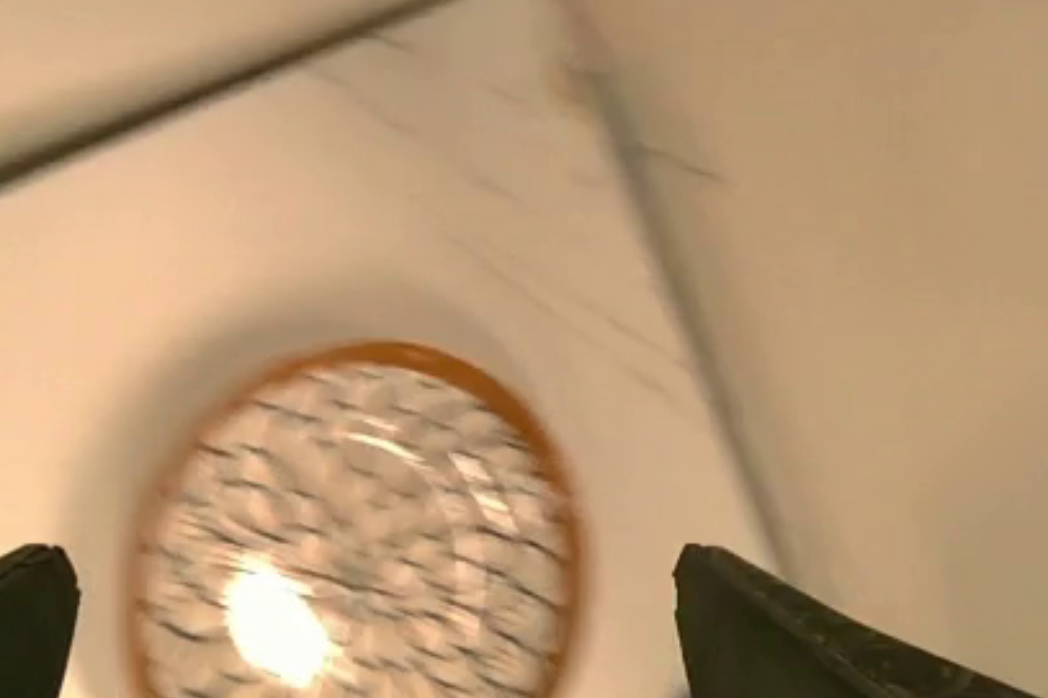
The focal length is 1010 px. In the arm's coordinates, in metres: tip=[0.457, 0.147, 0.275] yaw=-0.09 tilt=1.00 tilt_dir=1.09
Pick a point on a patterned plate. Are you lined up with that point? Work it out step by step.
Patterned plate: at (356, 570)
Going straight down, the gripper lands at: (44, 500)
Error right in the picture ~ 0.129 m
Error up in the picture ~ -0.034 m
Picture right, in the arm's axes = (cos(yaw), sin(yaw)) = (cos(-0.09), sin(-0.09)) = (0.996, -0.090)
Picture up, in the arm's axes = (-sin(yaw), cos(yaw)) = (0.090, 0.996)
Move = error right * picture right + error up * picture up = 0.129 * (0.996, -0.090) + (-0.034) * (0.090, 0.996) = (0.125, -0.045) m
Target = tip + move = (0.457, 0.147) + (0.125, -0.045) = (0.582, 0.102) m
Length of the move = sqrt(0.125**2 + (-0.045)**2) = 0.133 m
Lined up (within 0.02 m)? 0.133 >= 0.02, so no
